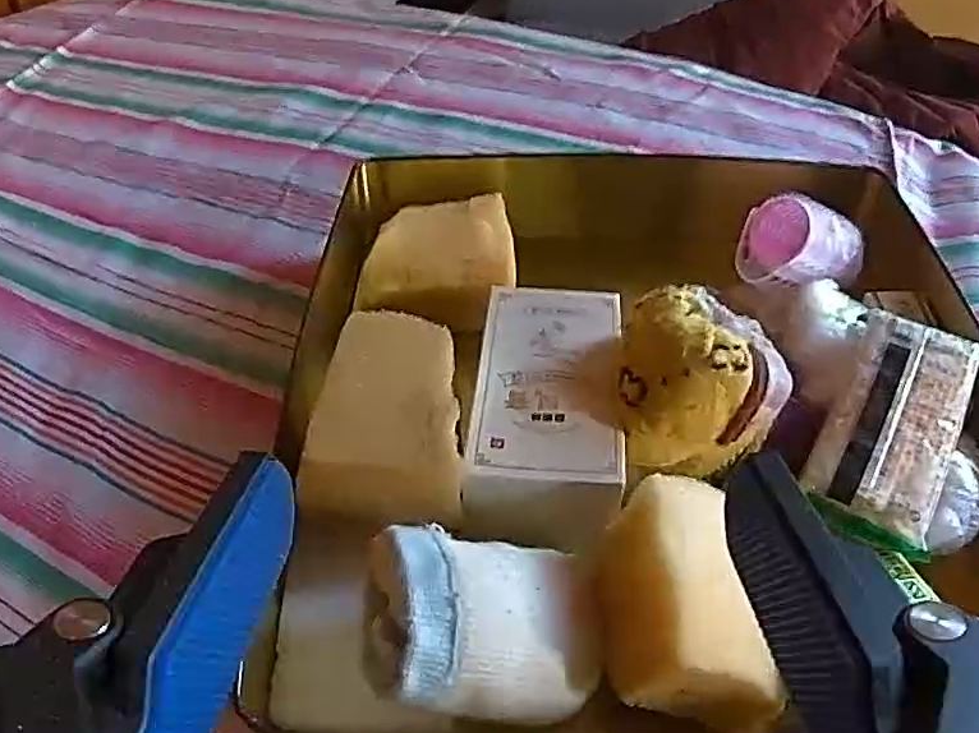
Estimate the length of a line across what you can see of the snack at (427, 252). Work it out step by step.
Physical size ≈ 6.9 cm
Endpoints: (374, 241), (516, 270)
Size in the image = √((516 − 374)² + (270 − 241)²) = 145 px
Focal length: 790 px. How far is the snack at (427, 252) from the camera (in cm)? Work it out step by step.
Distance from the camera = focal length × physical size ÷ size in the image = 790 × 6.9 ÷ 145 = 37.6 cm
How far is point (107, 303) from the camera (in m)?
0.371
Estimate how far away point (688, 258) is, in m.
0.399
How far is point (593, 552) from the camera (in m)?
0.237
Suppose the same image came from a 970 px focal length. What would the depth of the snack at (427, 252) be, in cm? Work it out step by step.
Distance from the camera = focal length × physical size ÷ size in the image = 970 × 6.9 ÷ 145 = 46.2 cm
